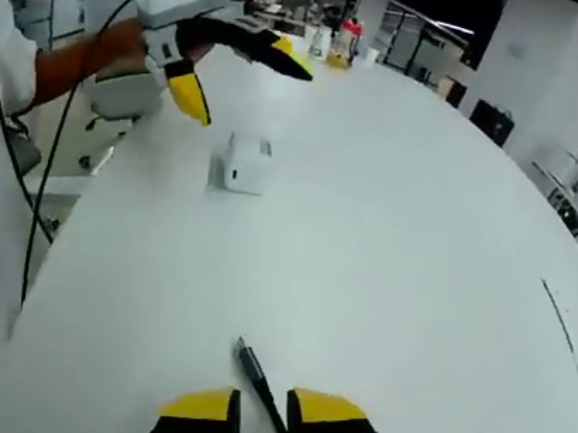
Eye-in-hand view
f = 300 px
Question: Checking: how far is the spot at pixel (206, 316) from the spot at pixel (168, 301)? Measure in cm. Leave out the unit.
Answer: 2.4

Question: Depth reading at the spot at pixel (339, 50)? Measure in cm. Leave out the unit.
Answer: 84.6

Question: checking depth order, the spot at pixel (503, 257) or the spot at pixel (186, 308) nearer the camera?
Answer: spot at pixel (186, 308)

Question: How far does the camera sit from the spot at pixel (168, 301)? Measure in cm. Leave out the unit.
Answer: 15.4

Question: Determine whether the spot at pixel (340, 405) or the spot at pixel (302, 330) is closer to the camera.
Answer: spot at pixel (340, 405)

